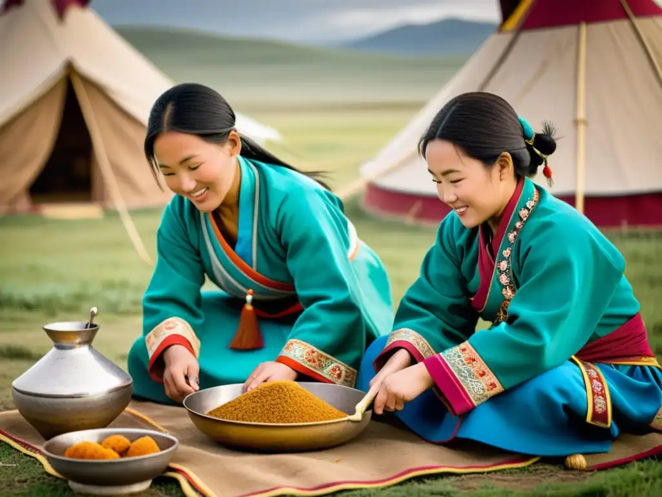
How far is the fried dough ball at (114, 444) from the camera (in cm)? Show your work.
Edge pixels: (103, 439), (127, 451)
Physical span ≈ 5.8 cm
Span in pixels = √((127 - 103)² + (451 - 439)²) = 27 px
Focal length ≈ 940 px
Distance from the camera = focal length · physical span / span in pixels = 940 · 5.8 / 27 = 201.9 cm
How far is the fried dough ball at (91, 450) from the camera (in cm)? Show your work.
Edge pixels: (64, 452), (119, 455)
Physical span ≈ 11.7 cm
Span in pixels = √((119 - 64)² + (455 - 452)²) = 55 px
Distance from the camera = focal length · physical span / span in pixels = 940 · 11.7 / 55 = 200.0 cm
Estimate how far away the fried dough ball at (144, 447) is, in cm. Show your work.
Edge pixels: (125, 455), (159, 447)
Physical span ≈ 7.6 cm
Span in pixels = √((159 - 125)² + (455 - 447)²) = 35 px
Distance from the camera = focal length · physical span / span in pixels = 940 · 7.6 / 35 = 204.1 cm
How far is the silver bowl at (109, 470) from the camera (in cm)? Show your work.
Edge pixels: (42, 446), (178, 445)
Physical span ≈ 29.0 cm
Span in pixels = √((178 - 42)² + (446 - 445)²) = 136 px
Distance from the camera = focal length · physical span / span in pixels = 940 · 29.0 / 136 = 200.4 cm
